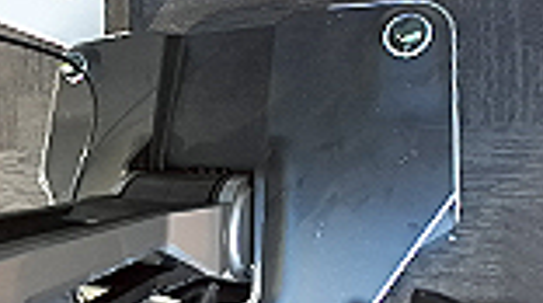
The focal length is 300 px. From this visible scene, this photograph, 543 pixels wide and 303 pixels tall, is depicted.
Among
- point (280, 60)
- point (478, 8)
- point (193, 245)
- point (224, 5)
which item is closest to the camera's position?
point (193, 245)

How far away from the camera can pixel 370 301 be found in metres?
0.36

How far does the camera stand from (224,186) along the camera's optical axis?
35.3 centimetres

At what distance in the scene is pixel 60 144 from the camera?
1.710 ft

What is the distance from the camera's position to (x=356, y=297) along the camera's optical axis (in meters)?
0.36

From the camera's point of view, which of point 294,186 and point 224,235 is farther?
point 294,186

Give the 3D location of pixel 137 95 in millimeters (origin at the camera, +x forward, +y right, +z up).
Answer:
(493, -221, 92)

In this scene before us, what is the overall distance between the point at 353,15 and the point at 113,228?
38.4cm

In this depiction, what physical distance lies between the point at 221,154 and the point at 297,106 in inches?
5.49

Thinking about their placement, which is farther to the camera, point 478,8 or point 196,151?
point 478,8

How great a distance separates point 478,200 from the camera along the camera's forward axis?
0.59 m

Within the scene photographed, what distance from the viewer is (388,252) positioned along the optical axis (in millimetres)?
361

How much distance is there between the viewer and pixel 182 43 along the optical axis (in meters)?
0.53

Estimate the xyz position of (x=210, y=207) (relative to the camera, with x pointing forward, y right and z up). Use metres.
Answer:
(0.300, -0.061, -0.055)

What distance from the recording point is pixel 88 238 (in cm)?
17.8

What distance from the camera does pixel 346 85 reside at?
40.4 cm

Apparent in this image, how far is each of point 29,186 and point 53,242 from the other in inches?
38.71

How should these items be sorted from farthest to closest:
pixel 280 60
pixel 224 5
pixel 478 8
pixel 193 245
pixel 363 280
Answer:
pixel 224 5
pixel 478 8
pixel 280 60
pixel 363 280
pixel 193 245

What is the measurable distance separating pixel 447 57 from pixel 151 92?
16.61 inches

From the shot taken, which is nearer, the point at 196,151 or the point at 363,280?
the point at 363,280

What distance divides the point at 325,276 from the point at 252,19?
60.1cm

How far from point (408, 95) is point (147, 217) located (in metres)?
0.33

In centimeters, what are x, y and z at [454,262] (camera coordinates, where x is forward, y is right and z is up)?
(59.5, 35.2, -21.5)
